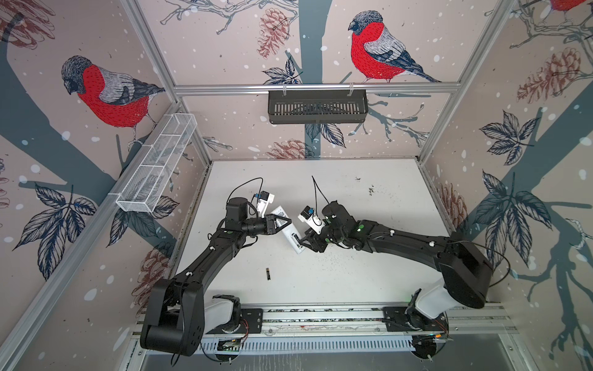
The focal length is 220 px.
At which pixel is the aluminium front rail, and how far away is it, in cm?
(308, 320), 76.1 cm
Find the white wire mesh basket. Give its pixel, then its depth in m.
(146, 188), 0.732 m
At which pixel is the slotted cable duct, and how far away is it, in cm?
(248, 345), 71.1 cm
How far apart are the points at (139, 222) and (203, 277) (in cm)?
48.1
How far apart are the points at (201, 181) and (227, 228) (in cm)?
66.1
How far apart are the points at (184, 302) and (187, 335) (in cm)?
5.7
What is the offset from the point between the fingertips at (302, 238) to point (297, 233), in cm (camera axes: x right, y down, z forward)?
-1.7, -2.0, -0.7
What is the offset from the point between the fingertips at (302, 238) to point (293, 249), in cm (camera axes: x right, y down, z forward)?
-3.3, 3.7, -1.4
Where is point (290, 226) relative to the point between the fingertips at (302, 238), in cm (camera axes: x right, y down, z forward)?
-4.4, -4.5, -1.6
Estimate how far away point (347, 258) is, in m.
0.890
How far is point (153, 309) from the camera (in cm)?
42.0
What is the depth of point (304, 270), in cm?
86.3
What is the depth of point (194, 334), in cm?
42.8
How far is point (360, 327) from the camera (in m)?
0.736
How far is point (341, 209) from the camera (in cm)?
65.2
